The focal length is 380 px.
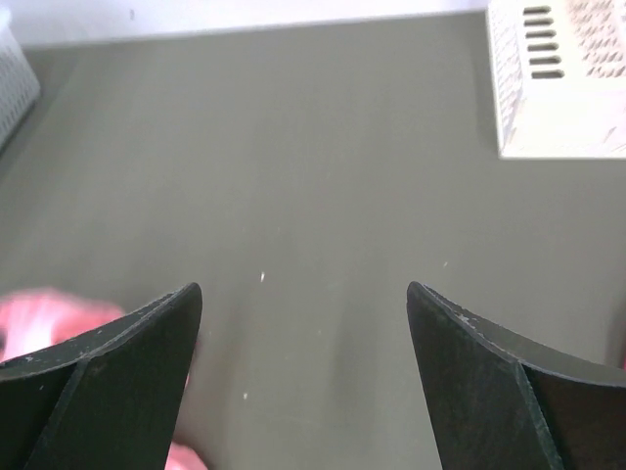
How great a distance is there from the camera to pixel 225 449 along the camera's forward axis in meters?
0.297

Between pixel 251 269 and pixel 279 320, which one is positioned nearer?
pixel 279 320

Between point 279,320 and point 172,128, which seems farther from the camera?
point 172,128

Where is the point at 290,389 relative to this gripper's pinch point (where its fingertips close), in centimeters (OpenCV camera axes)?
(-1.4, 10.2, 16.1)

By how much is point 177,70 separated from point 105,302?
353 millimetres

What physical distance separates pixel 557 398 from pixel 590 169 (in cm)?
38.2

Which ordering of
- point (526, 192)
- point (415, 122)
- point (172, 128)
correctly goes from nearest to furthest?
point (526, 192), point (415, 122), point (172, 128)

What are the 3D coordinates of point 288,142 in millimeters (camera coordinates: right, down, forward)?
(-29, -111, 443)

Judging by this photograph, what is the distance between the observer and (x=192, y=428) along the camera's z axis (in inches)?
12.14

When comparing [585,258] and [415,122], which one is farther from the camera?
[415,122]

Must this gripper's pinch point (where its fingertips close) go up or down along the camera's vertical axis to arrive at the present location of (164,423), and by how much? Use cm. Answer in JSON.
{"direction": "down", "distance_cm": 3.4}

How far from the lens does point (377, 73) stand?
47.4cm

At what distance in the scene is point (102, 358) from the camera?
0.253 feet

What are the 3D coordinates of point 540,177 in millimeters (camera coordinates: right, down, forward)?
(217, -58, 363)

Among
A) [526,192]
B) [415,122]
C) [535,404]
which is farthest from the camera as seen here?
[415,122]

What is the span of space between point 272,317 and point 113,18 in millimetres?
564

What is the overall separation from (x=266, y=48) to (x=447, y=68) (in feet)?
0.822

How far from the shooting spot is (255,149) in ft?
1.467

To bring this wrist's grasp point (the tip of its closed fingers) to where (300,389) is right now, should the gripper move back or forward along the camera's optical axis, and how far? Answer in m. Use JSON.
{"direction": "forward", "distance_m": 0.160}

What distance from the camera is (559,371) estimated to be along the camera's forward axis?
2.69 inches

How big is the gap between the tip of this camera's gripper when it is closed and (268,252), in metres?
0.231

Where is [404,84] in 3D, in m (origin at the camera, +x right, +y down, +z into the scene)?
(0.110, -0.184, 0.457)

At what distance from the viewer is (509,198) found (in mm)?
358

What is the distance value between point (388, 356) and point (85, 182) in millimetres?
414

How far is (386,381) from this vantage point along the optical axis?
0.984ft

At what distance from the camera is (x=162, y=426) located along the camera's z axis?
0.358ft

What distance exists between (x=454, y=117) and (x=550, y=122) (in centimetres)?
10.4
